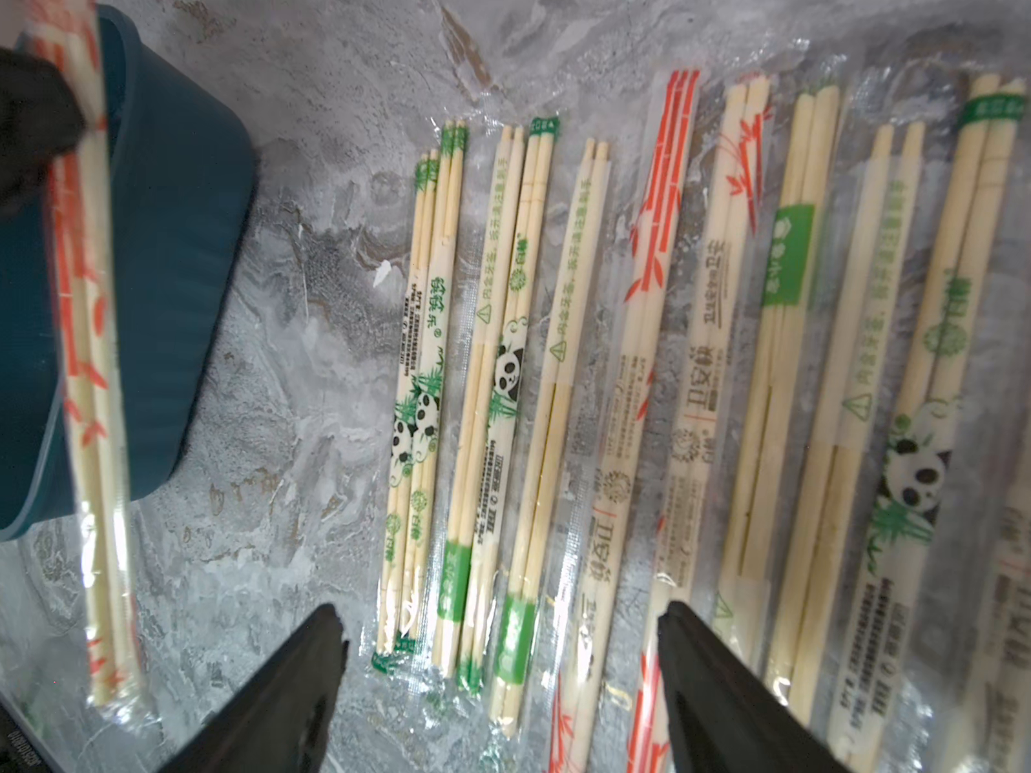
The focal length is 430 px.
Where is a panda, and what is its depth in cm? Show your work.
Pixel: (914, 469)
Opposite edges: (906, 506), (923, 447)
Size in pixels = √((923 − 906)² + (506 − 447)²) = 61 px
Actual size ≈ 1.5 cm
Distance from the camera = focal length × actual size / size in pixels = 430 × 1.5 / 61 = 10.6 cm
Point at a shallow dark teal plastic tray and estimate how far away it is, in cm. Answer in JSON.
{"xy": [182, 154], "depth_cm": 20.6}
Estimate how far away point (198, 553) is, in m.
0.246
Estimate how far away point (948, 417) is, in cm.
10.7
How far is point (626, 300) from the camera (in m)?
0.146
